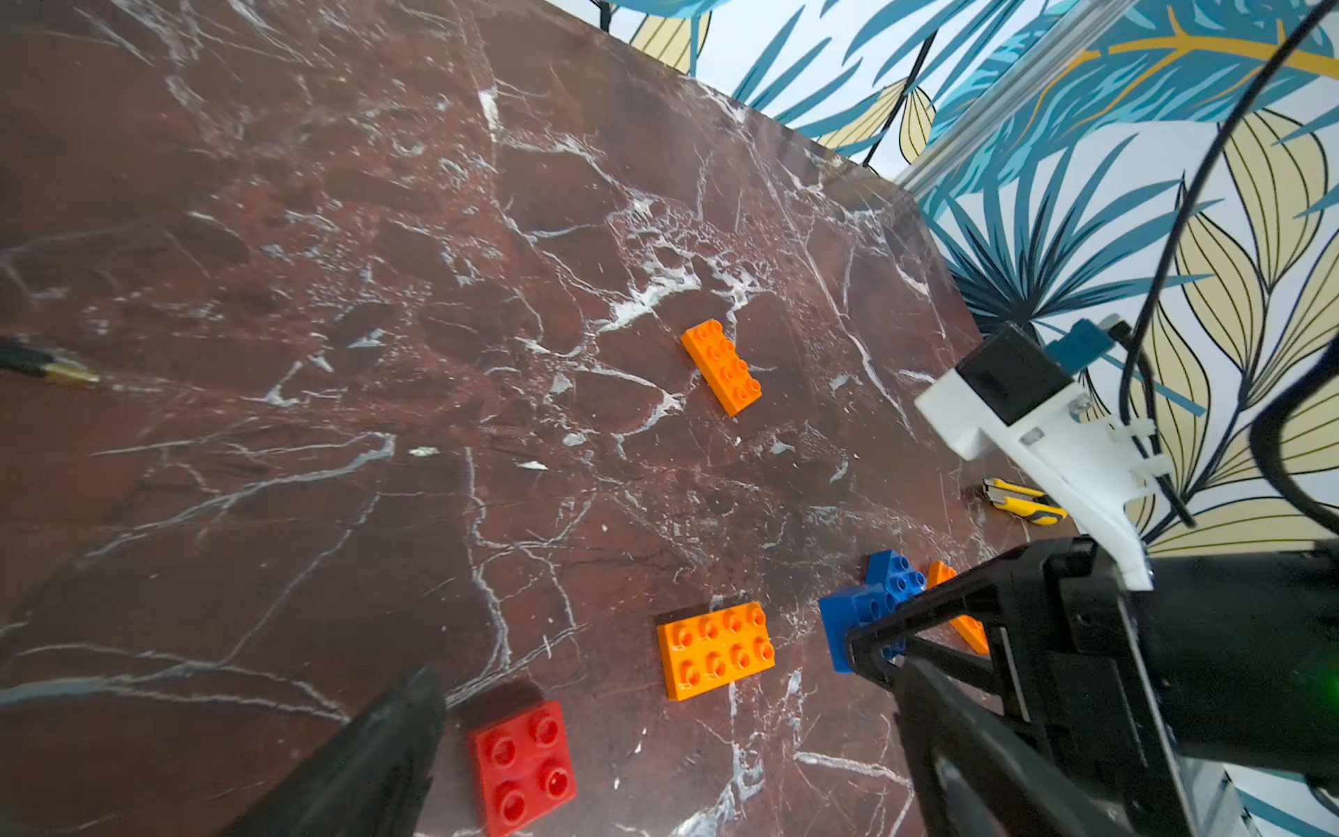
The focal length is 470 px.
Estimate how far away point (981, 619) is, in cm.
16.8
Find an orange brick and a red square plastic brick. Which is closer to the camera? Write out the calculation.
Orange brick: pixel (718, 649), depth ≈ 24.0 cm
Red square plastic brick: pixel (518, 751), depth ≈ 16.8 cm
Depths: 16.8 < 24.0
Answer: red square plastic brick
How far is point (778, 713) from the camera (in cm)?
25.5
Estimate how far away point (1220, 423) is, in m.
0.493
